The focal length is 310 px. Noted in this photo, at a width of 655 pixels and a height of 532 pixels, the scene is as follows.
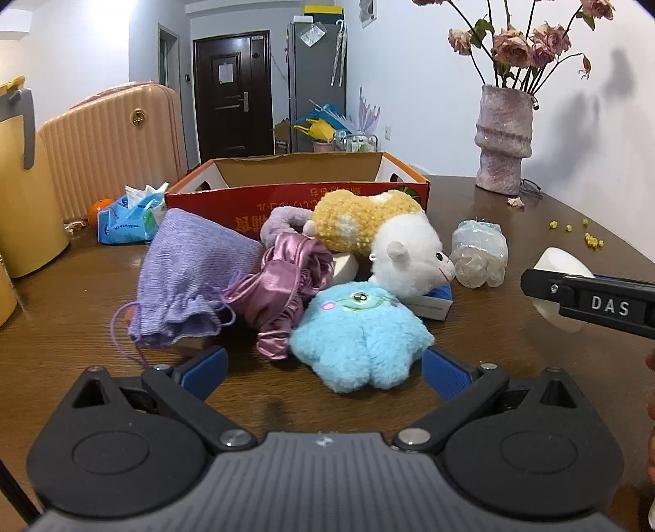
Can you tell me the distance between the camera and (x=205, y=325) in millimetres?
172

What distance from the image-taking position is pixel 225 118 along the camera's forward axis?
13.098ft

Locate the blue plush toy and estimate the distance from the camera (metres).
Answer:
(360, 335), 0.186 metres

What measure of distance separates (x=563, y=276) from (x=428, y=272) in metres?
0.094

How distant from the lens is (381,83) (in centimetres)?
174.0

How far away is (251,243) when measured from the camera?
269mm

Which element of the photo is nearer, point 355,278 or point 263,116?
point 355,278

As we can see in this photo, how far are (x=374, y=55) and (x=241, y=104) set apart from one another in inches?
112.14

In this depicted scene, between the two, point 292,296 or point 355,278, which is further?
point 355,278

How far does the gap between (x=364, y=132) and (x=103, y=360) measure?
240.1 cm

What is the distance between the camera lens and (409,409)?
17.1cm

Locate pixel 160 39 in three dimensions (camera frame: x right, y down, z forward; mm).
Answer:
(-1934, -2732, 2375)

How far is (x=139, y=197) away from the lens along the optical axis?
38.3cm

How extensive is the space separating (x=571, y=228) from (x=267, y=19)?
4.728 meters

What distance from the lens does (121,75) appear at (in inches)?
68.83

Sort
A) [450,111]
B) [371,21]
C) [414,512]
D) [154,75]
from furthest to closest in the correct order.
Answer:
[154,75]
[371,21]
[450,111]
[414,512]

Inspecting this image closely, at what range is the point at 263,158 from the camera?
1.725ft

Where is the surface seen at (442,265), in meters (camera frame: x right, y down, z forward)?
(0.084, -0.006, 0.212)
